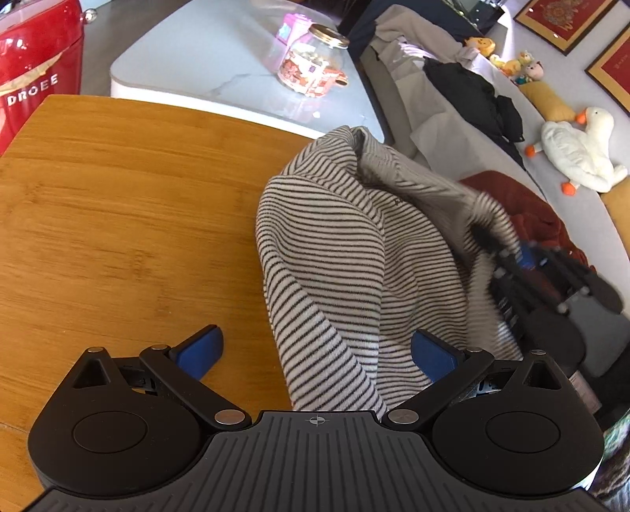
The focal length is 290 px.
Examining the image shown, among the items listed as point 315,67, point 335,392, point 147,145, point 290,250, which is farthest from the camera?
point 315,67

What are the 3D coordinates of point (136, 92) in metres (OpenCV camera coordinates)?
(-0.300, -0.282, 0.368)

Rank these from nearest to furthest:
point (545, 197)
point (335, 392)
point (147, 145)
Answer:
point (335, 392) < point (147, 145) < point (545, 197)

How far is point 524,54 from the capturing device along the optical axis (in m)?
1.30

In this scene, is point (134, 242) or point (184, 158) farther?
point (184, 158)

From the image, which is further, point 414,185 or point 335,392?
point 414,185

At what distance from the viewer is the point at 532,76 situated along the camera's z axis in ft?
4.09

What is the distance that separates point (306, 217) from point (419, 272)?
103 millimetres

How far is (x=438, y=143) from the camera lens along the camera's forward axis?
3.403ft

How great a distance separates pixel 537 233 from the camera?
0.65 m

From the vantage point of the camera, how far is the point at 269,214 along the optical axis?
0.16 metres

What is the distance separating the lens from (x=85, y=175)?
0.498 feet

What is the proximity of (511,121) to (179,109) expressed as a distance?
131.5cm

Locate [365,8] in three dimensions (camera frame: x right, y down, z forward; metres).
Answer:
(0.364, -1.846, 1.555)

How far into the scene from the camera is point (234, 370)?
148 mm

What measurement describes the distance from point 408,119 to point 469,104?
31.8 cm

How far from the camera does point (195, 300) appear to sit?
15.6cm

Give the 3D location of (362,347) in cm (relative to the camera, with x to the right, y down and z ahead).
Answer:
(2.3, 4.4, 14.3)

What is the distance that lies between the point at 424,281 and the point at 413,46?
6.164ft

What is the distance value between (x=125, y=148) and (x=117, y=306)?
0.12m

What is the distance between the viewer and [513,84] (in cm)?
130.5

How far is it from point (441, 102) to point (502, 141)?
1.076ft

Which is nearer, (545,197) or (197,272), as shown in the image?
(197,272)
